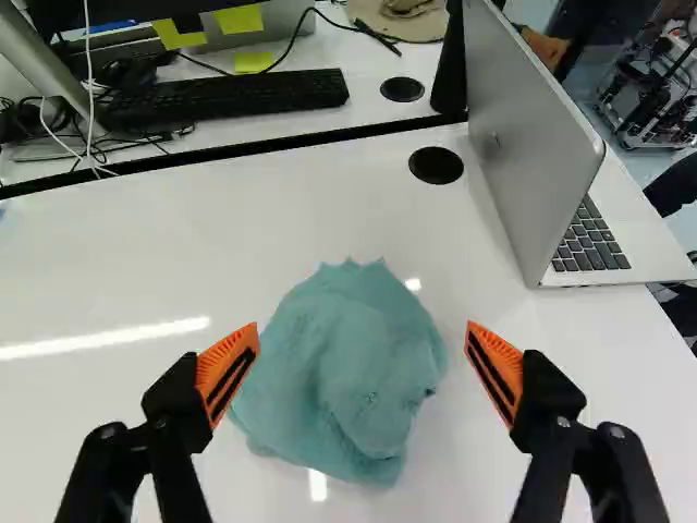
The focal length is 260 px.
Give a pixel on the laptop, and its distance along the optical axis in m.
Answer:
(533, 184), 0.232 m

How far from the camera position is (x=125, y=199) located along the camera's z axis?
0.39 m

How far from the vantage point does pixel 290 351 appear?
0.26 metres

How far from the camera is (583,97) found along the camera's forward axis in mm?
1924

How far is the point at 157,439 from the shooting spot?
97 mm

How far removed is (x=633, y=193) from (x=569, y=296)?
0.721 ft

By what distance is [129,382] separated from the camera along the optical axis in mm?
272

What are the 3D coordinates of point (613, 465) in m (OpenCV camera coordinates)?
(0.091, 0.069, 0.088)

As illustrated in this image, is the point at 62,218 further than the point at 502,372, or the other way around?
the point at 62,218

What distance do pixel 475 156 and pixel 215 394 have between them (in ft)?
1.55

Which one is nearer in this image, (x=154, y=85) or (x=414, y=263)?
(x=414, y=263)

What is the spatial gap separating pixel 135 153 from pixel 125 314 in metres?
0.30

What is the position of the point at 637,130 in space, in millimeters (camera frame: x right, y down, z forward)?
(1742, -884, 1563)

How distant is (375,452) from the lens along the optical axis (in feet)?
0.69

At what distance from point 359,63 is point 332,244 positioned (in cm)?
47.4

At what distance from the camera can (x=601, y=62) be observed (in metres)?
1.98

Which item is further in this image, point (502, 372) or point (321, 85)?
point (321, 85)

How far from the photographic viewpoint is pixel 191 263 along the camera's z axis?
1.120 feet
